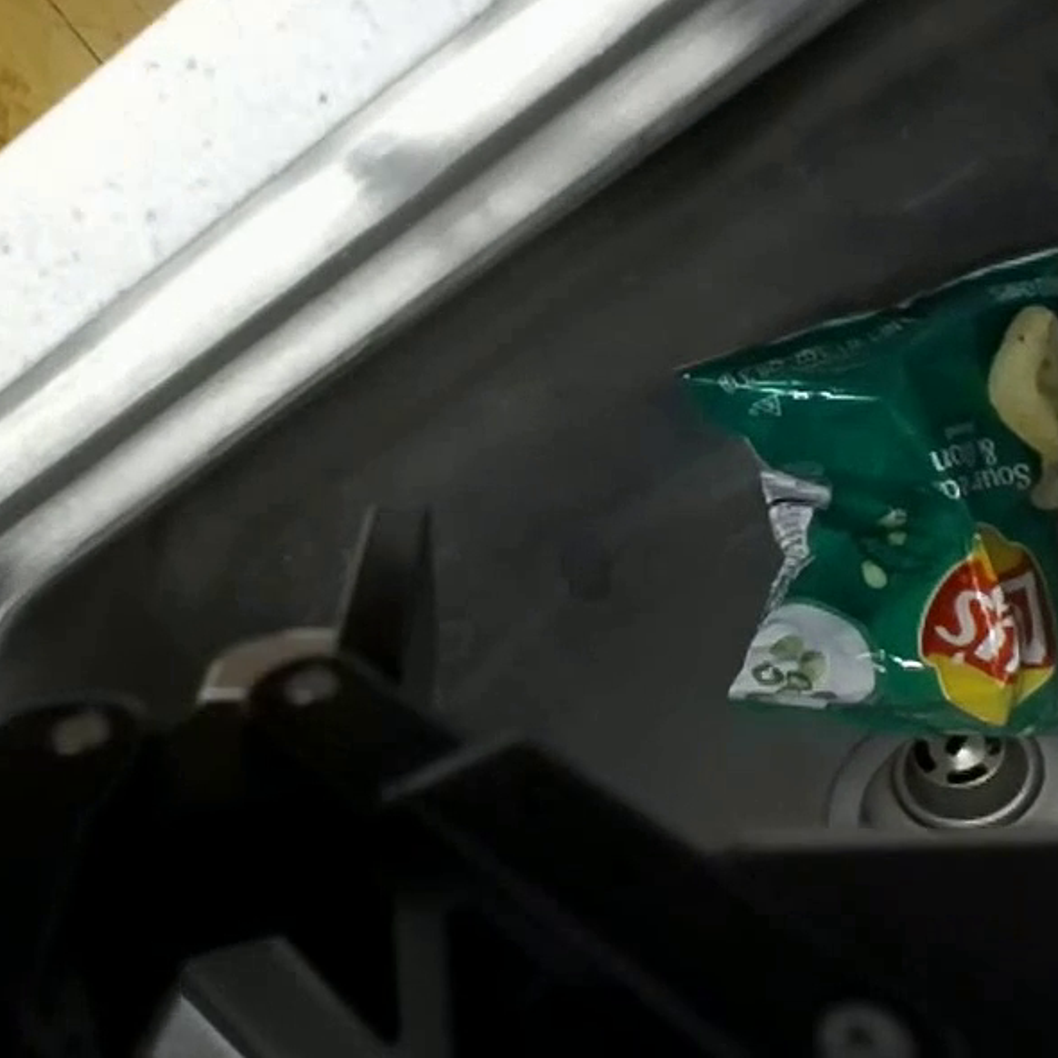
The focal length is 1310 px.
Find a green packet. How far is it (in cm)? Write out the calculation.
Position in the image: (895, 409)
Opposite edges: (879, 310), (893, 724)
Size in pixels = sqrt((893 - 879)**2 + (724 - 310)**2) = 414 px
Physical size ~ 11.6 cm
Depth = focal length * physical size / size in pixels = 1310 * 11.6 / 414 = 36.7 cm
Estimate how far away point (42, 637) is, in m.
0.34
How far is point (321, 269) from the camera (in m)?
0.28
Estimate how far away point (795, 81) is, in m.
0.39
